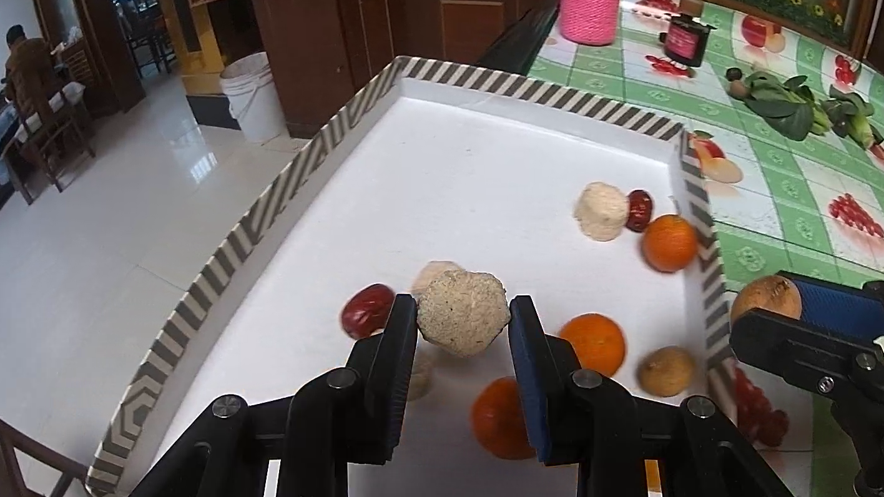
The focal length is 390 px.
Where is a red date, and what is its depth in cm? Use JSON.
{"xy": [367, 308], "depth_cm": 15.3}
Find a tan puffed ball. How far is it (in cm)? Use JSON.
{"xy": [462, 312], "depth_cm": 11.4}
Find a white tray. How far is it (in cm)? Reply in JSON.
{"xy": [365, 108], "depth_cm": 24.6}
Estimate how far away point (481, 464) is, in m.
0.128
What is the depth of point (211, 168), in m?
1.554
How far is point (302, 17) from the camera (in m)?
1.207
